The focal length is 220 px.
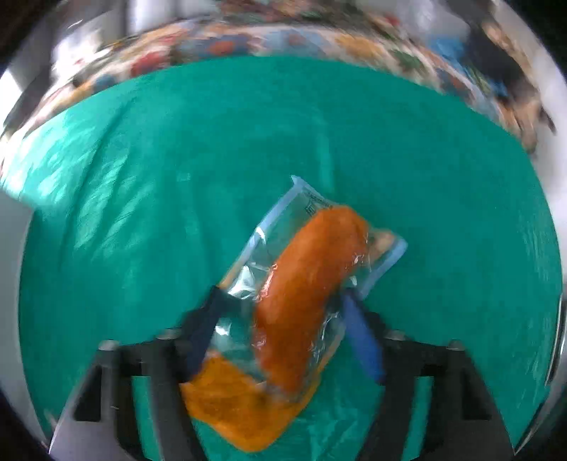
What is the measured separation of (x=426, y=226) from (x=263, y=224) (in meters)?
0.125

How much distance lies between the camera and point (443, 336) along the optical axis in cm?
11.6

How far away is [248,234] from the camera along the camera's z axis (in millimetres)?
139

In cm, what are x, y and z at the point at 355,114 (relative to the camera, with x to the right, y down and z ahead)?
(7.3, -11.7, 18.0)

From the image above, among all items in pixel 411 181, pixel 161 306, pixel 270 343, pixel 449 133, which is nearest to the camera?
pixel 270 343

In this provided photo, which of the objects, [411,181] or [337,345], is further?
[411,181]

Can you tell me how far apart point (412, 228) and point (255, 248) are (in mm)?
115

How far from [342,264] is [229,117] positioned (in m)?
0.159

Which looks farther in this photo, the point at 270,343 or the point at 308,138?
the point at 308,138

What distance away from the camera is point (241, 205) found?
5.74 inches

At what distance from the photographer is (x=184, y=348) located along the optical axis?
0.065 metres

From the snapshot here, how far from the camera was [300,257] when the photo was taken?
110 millimetres

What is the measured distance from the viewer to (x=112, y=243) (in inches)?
5.34

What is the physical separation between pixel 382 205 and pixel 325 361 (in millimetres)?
114

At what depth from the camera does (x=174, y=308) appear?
0.123 meters

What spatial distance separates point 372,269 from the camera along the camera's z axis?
4.87 inches

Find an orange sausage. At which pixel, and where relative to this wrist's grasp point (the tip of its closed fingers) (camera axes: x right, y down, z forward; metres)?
[304, 283], offset (0.011, -0.012, -0.022)

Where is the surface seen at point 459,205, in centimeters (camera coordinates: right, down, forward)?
(16.6, -2.8, 15.1)
